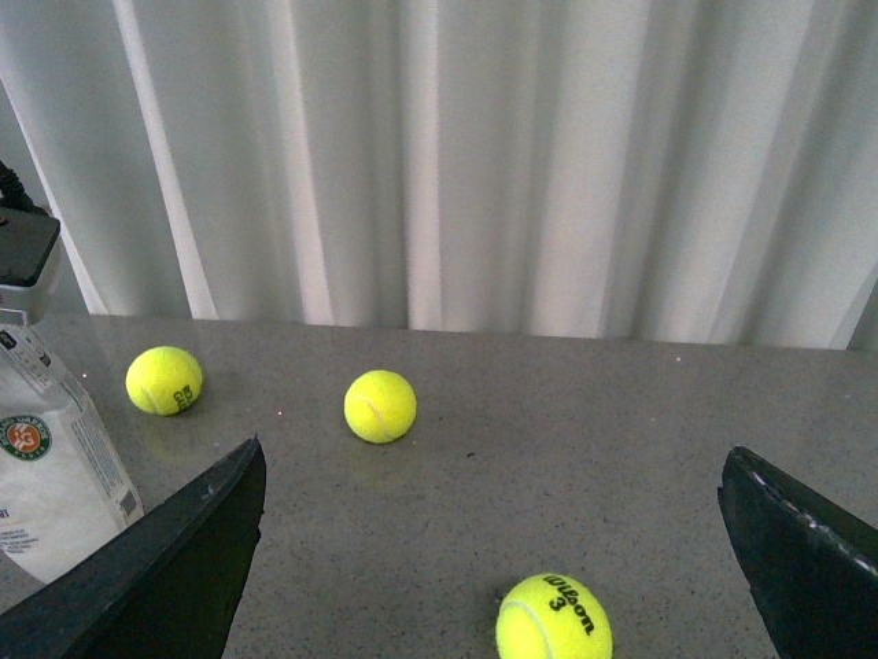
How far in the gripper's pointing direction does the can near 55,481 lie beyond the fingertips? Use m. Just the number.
0.138
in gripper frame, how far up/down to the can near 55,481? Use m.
down 0.145
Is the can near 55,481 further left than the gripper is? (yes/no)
yes
